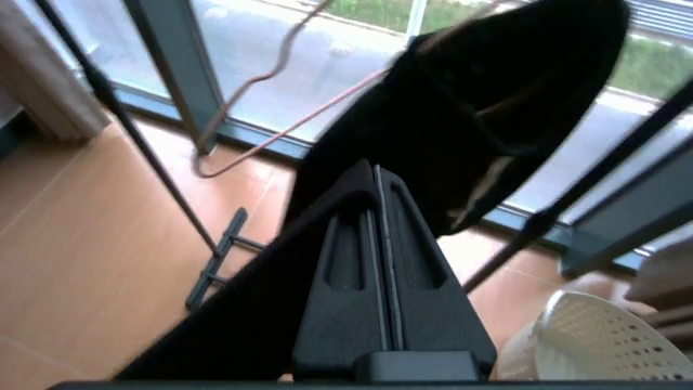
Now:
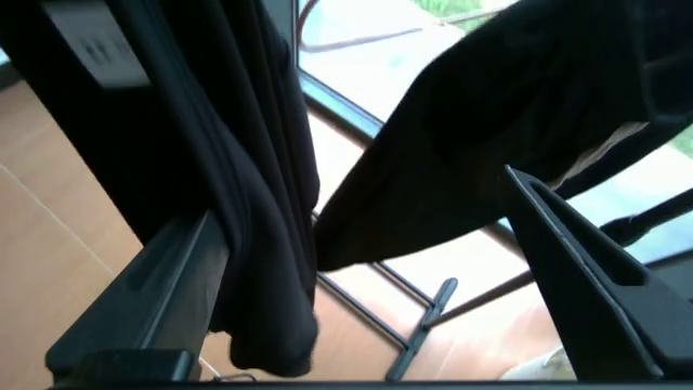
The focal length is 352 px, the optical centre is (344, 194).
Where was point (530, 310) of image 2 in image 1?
[506, 281]
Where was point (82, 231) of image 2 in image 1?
[54, 350]
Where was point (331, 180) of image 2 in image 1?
hidden
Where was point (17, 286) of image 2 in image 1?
out of view
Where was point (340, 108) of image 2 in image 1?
[279, 147]
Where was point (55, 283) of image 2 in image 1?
out of view
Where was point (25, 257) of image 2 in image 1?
out of view
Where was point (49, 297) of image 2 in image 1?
out of view
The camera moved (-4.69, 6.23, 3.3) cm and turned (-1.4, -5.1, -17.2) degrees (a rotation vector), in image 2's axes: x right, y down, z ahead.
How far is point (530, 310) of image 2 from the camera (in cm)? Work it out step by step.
In image 1: (506, 281)
Lens distortion: small
Without the rotation = (506, 281) rotated by (1.4, 5.1, 17.2) degrees = (510, 326)
Disparity in x = 510 - 530 = -20 px
Pixels from centre = 510 - 344 = 166 px
Depth = (focal length · move right - pixels from centre · move ahead) / disparity = (352 · (-4.69) - 166 · 3.3) / (-20) = (-1650.88 - 547.8) / (-20) = -2198.68 / (-20) = 109.9 cm
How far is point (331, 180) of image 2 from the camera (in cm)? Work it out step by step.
In image 1: hidden, so can't triangulate
Estimated depth ≈ 123.4 cm
